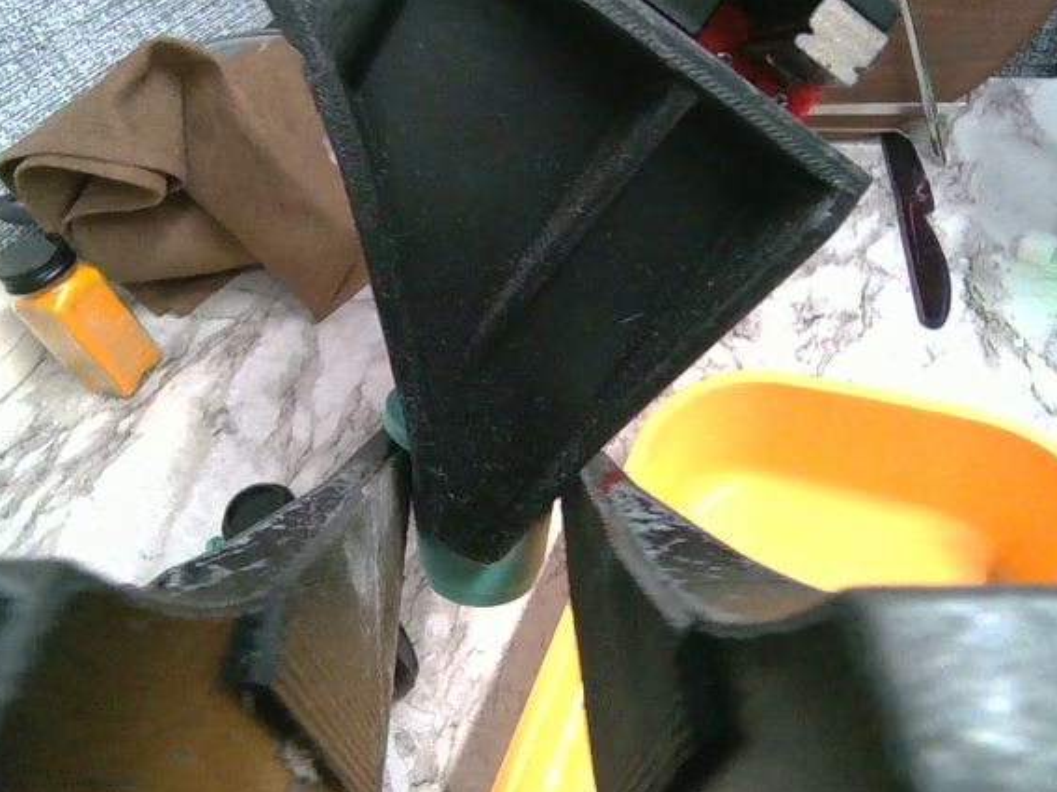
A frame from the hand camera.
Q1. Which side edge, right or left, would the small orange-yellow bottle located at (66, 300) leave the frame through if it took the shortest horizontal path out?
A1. left

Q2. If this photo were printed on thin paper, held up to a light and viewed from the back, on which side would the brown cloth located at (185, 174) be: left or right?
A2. right

